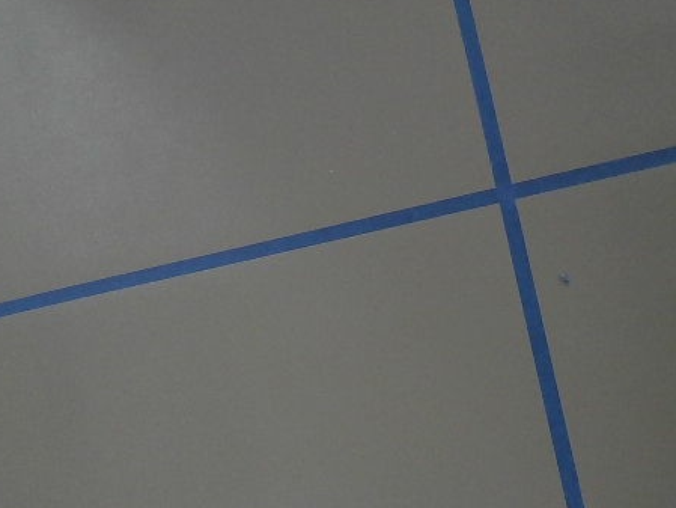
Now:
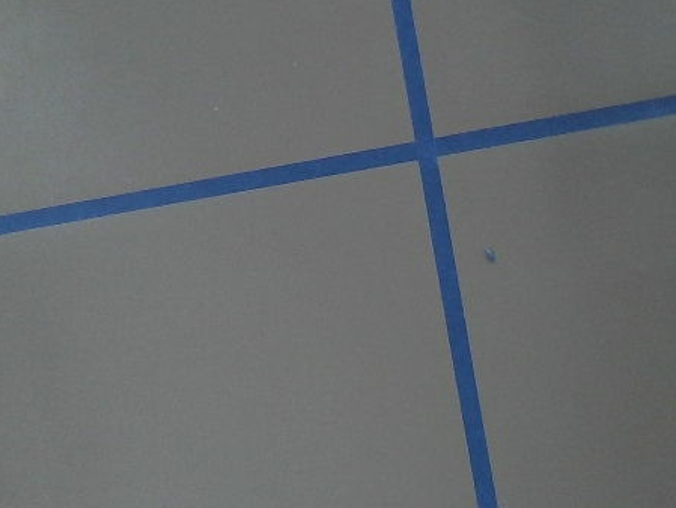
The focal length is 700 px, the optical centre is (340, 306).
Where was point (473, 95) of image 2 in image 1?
[544, 146]
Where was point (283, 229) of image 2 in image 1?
[387, 265]
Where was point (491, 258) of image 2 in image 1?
[565, 281]
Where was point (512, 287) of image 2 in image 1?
[585, 305]
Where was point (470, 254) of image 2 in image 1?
[547, 279]
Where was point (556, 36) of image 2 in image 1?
[613, 93]
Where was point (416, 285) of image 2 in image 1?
[501, 307]
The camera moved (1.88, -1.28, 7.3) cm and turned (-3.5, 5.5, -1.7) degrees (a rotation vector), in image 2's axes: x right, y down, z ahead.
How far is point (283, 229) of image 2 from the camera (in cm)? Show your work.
Match in image 1: (387, 265)
Lens distortion: small
With the camera's turn undone = (387, 265) rotated by (3.5, -5.5, 1.7) degrees = (322, 222)
Shift in x = 322 - 283 = 39 px
Pixels from centre = 322 - 340 = -18 px
Depth = (focal length · move right - pixels from centre · move ahead) / shift = (700 · 1.88 - (-18) · 7.3) / 39 = (1316 - (-131.4)) / 39 = 1447.4 / 39 = 37.1 cm
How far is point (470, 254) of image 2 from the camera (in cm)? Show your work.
Match in image 1: (547, 279)
Lens distortion: small
With the camera's turn undone = (547, 279) rotated by (3.5, -5.5, 1.7) degrees = (478, 242)
Shift in y = 242 - 254 = -12 px
Pixels from centre = 242 - 306 = -64 px
Depth = (focal length · move down - pixels from centre · move ahead) / shift = (700 · (-1.28) - (-64) · 7.3) / (-12) = (-896 - (-467.2)) / (-12) = -428.8 / (-12) = 35.7 cm
